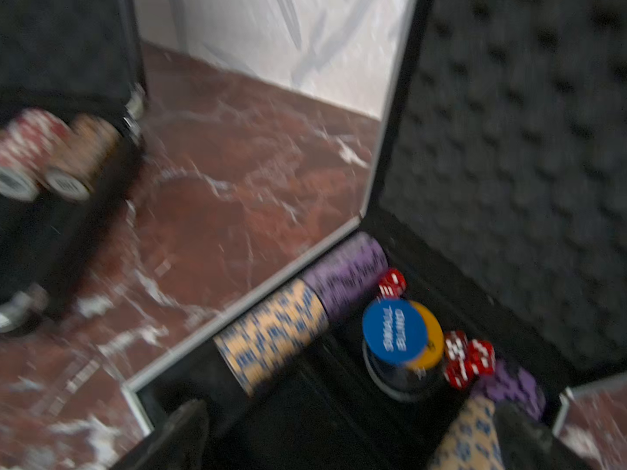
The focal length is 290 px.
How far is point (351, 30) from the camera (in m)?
0.406
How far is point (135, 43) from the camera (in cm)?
28.4
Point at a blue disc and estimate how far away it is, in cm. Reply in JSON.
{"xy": [392, 320], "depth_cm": 22.4}
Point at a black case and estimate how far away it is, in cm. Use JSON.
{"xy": [36, 45], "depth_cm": 27.5}
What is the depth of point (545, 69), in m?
0.136
